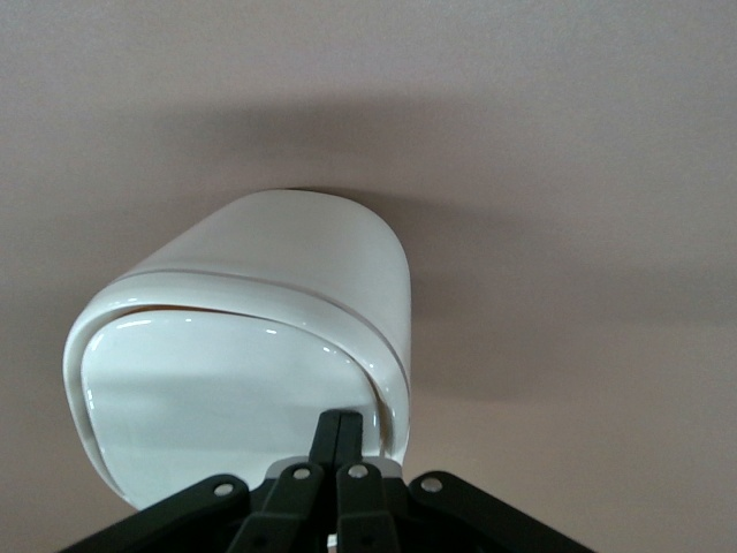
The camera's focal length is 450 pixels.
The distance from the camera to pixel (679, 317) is 27.3 cm.
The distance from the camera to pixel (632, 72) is 21.5 cm.
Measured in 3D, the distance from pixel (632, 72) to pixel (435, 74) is 9.6 cm.
